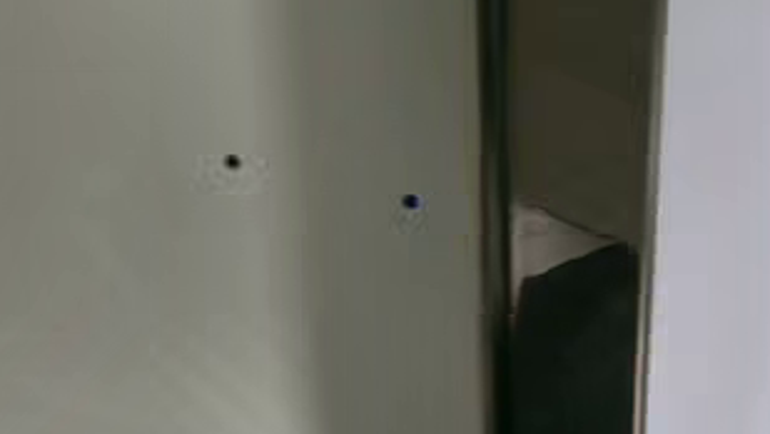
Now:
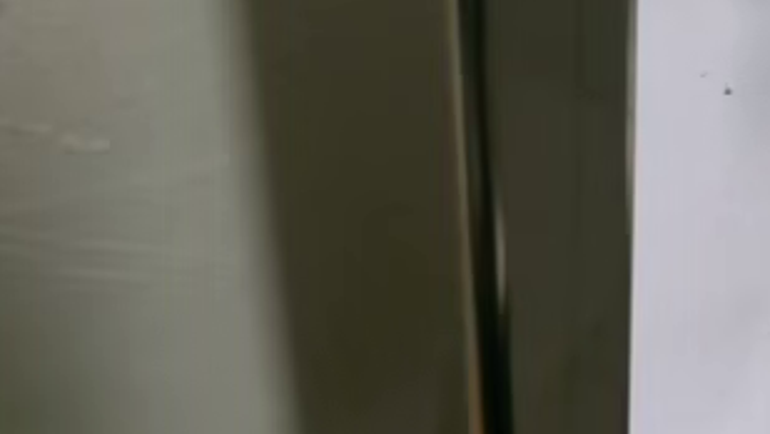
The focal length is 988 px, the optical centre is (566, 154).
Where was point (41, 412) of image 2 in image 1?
out of view
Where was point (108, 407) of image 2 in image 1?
out of view
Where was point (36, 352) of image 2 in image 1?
out of view
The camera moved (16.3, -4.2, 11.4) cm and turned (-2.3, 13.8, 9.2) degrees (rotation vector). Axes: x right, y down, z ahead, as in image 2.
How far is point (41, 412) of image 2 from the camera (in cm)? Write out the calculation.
Same point in image 1: out of view, so can't triangulate
Depth by eye ≈ 8.1 cm
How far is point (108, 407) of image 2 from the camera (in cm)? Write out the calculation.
Same point in image 1: out of view, so can't triangulate
Depth by eye ≈ 8.4 cm
